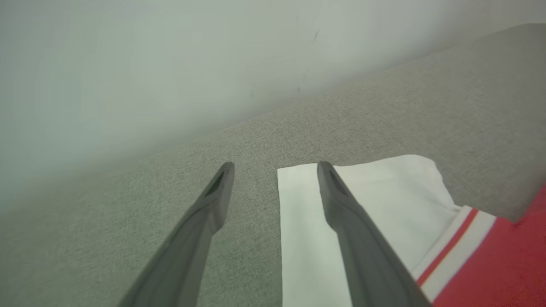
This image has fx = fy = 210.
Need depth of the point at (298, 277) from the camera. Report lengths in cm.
About 13.5cm.
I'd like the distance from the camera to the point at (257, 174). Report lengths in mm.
About 186mm.
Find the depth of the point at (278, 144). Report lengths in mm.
About 207mm.
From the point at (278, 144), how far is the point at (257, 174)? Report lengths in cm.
About 4.1cm.
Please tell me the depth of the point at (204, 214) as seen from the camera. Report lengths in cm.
About 7.9cm.
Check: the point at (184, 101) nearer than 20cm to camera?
No.
